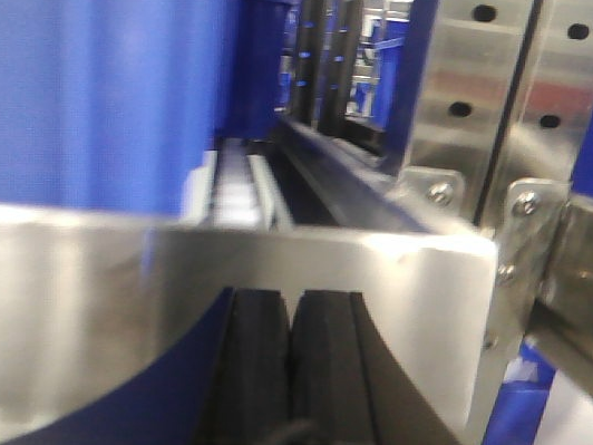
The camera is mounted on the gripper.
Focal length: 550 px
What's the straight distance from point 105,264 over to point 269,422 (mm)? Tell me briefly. About 123 millimeters apart.
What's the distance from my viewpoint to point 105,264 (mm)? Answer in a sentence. That's 182 millimeters.
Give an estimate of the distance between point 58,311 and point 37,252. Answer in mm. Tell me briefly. Around 22 millimeters, point to point.
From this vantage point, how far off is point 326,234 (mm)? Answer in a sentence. That's 194 millimeters.
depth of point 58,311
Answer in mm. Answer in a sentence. That's 185 millimeters.
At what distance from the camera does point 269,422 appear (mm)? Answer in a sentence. I'd estimate 76 millimeters.
